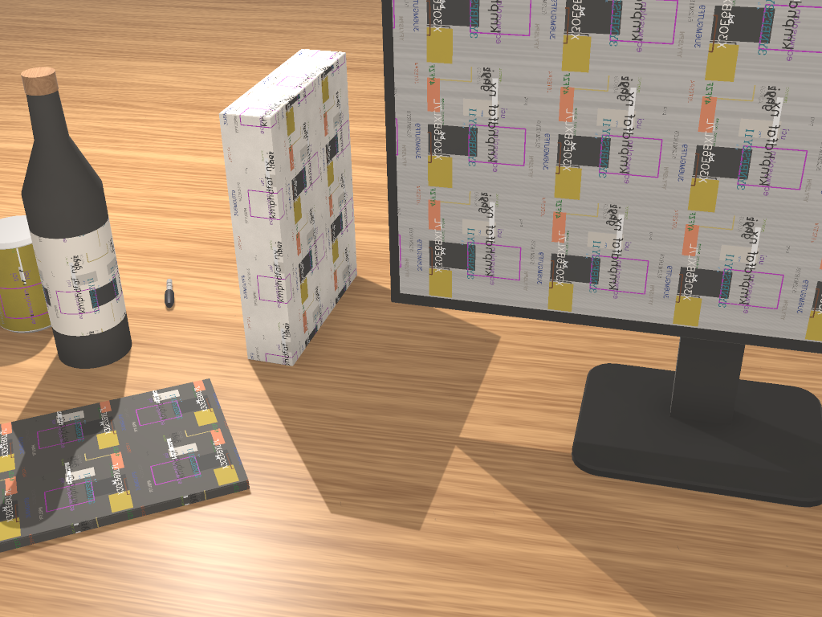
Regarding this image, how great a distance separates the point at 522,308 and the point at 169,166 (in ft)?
2.517

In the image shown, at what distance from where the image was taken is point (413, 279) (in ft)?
3.125

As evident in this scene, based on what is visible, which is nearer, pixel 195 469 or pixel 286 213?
pixel 195 469

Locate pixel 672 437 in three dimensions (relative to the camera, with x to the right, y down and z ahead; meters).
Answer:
(0.237, 0.117, 0.941)

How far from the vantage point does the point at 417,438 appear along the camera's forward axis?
3.158 feet

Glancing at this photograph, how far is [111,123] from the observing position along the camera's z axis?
1678 millimetres

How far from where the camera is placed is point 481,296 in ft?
3.093

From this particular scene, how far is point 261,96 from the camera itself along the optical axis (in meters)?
0.980

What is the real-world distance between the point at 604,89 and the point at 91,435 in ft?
1.806

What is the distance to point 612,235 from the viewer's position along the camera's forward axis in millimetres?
879

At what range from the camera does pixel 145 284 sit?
1.220 meters

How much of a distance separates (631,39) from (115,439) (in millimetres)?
570

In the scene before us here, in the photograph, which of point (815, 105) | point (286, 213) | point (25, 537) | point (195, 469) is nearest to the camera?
point (815, 105)

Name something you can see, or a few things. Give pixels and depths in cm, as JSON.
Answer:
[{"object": "monitor", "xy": [626, 210], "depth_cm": 86.4}, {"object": "bottle", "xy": [71, 236], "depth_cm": 99.5}]

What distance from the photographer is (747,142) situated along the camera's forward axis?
809 millimetres

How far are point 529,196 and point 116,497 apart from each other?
17.09 inches

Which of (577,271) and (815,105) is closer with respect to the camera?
(815,105)

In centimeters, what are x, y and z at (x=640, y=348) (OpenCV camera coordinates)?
(23.9, 4.1, 108.6)
